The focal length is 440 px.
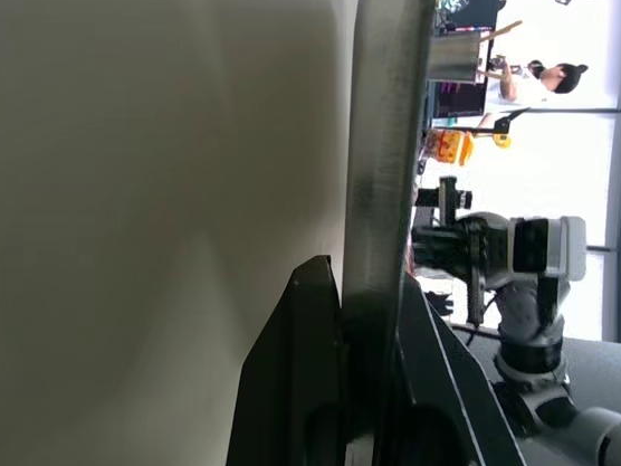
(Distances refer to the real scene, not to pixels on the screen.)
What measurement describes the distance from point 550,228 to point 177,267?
33.0 centimetres

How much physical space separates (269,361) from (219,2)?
3.38 inches

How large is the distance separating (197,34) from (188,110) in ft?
0.057

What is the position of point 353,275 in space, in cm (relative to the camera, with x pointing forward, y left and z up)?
(6.5, -0.6, -0.6)

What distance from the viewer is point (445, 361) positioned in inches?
2.51

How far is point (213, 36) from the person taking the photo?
10.4 centimetres

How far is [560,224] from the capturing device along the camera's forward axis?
0.342 meters

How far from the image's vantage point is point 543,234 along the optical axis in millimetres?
348

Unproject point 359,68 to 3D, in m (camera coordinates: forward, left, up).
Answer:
(0.062, -0.007, 0.023)

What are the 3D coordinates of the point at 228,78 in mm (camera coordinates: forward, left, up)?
(111, 21, 39)

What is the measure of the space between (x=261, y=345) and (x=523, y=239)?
341 mm

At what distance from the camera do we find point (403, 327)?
69 millimetres

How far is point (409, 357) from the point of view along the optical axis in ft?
0.209

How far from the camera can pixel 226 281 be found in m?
0.114

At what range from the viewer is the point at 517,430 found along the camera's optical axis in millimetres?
444

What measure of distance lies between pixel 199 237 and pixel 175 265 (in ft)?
0.033

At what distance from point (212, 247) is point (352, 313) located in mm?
53

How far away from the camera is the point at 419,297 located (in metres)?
0.077
